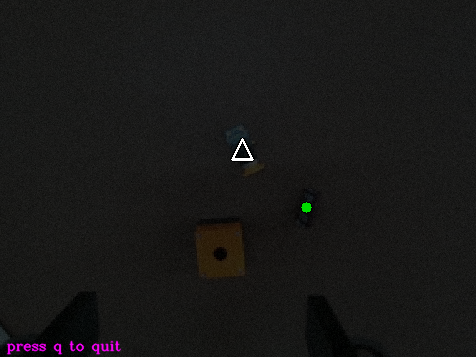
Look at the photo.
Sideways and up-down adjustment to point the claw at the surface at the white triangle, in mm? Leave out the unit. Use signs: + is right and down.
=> (+36, -51)
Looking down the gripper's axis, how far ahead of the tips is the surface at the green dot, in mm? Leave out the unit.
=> 406
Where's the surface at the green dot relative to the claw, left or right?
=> right
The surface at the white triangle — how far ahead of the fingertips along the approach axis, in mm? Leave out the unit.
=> 398
